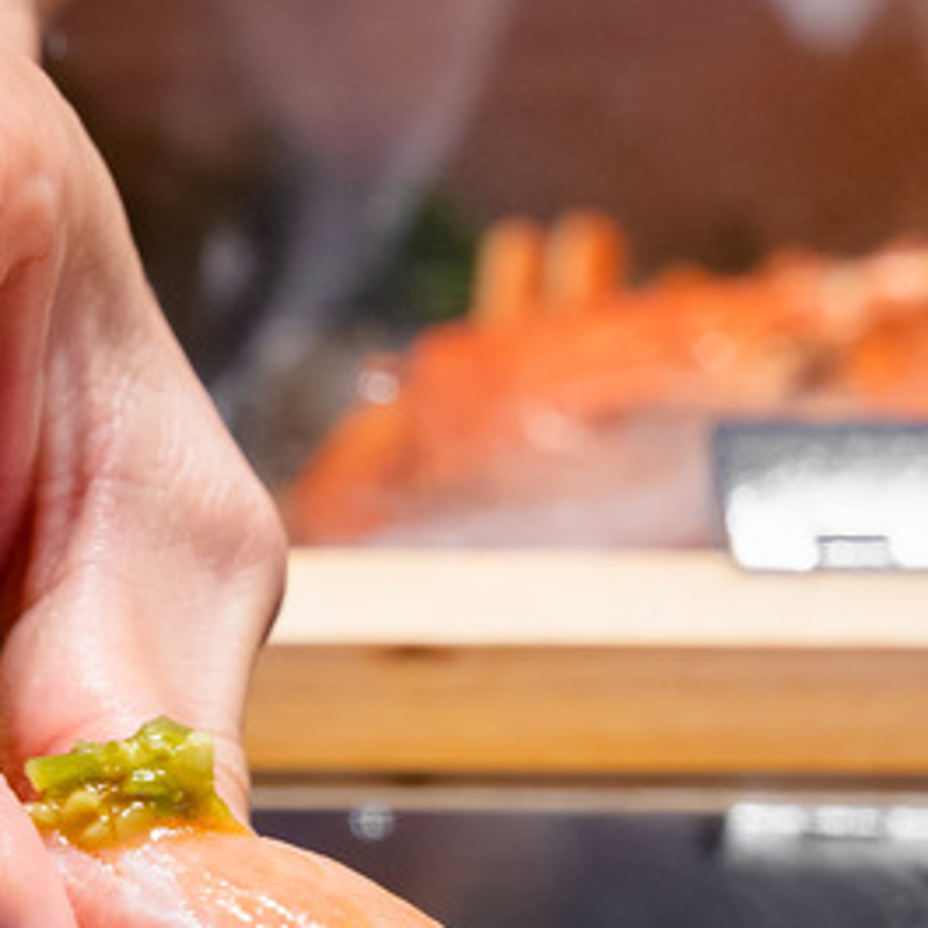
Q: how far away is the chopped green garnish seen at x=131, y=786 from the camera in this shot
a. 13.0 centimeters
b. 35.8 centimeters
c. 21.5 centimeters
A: b
